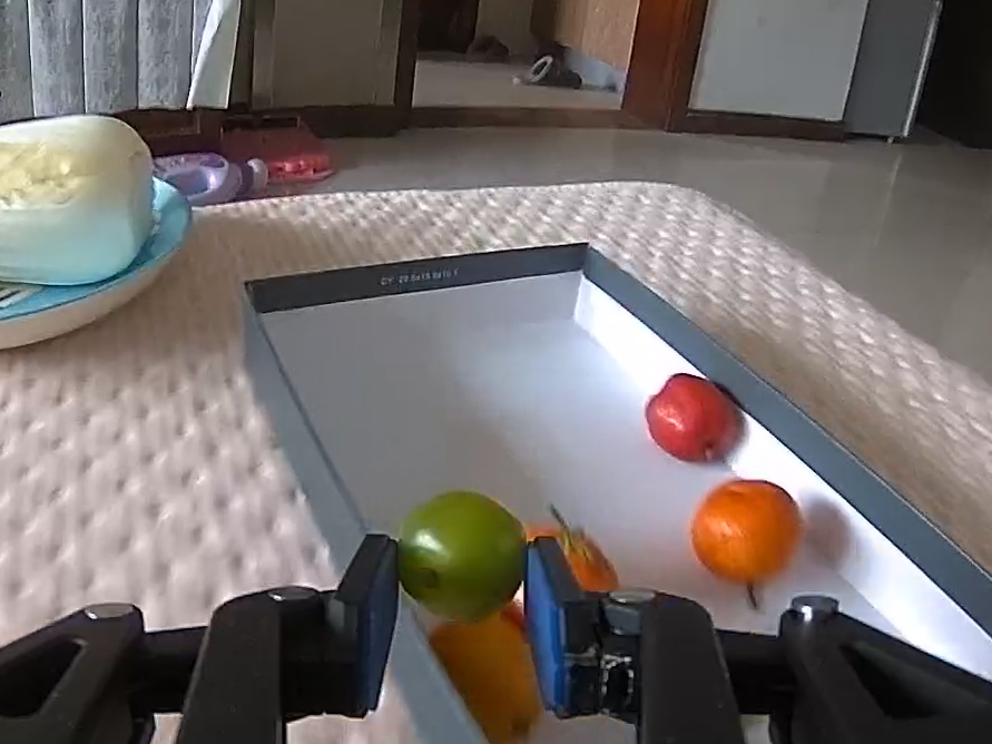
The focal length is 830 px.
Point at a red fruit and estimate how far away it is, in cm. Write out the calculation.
Pixel: (696, 424)
Edges: (668, 452), (719, 389)
Apparent size = √((719 - 668)² + (452 - 389)²) = 81 px
Actual size ≈ 3.2 cm
Distance from the camera = focal length · actual size / apparent size = 830 · 3.2 / 81 = 32.8 cm
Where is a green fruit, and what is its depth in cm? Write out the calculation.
Pixel: (461, 546)
Edges: (462, 491), (462, 619)
Apparent size = 619 - 491 = 128 px
Actual size ≈ 2.3 cm
Distance from the camera = focal length · actual size / apparent size = 830 · 2.3 / 128 = 14.9 cm
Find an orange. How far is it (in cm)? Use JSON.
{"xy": [745, 526], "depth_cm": 25.6}
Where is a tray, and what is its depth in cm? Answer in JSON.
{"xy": [504, 374], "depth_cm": 36.8}
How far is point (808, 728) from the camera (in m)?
0.078
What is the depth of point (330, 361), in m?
0.349
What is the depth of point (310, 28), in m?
1.994
